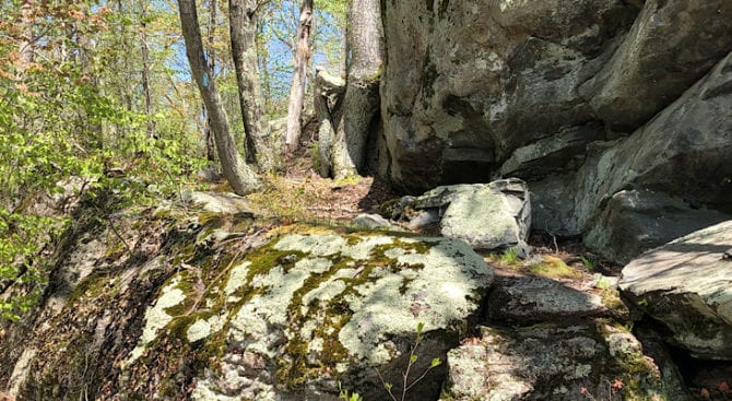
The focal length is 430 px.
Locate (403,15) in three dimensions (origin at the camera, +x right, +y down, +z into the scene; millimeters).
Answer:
(761, -3726, 8609)

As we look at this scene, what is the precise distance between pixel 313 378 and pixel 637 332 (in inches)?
99.8

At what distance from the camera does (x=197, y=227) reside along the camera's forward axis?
558 centimetres

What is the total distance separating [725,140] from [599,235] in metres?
1.64

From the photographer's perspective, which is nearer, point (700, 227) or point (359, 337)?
point (359, 337)

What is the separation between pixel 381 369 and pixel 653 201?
12.1 ft

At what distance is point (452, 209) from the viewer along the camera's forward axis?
6324 mm

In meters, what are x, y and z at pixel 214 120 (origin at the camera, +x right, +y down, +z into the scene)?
(-3.13, -1.65, 8.82)

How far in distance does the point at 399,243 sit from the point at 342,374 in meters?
1.53

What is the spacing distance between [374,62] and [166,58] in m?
12.8

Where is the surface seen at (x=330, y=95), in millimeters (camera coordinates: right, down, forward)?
(-1072, -3166, 12875)

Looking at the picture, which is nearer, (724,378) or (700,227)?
(724,378)

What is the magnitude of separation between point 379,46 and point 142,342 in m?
10.1

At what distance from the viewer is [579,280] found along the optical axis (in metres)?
4.15

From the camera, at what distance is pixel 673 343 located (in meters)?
3.10

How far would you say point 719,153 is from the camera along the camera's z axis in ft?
14.3

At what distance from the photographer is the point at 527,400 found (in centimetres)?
291

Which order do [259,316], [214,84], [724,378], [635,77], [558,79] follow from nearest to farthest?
[724,378], [259,316], [635,77], [558,79], [214,84]

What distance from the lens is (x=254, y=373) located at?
3.55m

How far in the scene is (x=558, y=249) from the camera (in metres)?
5.85

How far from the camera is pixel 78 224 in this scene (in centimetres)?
667

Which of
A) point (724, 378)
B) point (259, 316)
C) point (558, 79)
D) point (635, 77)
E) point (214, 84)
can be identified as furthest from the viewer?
point (214, 84)

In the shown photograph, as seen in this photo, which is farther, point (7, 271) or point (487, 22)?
point (487, 22)
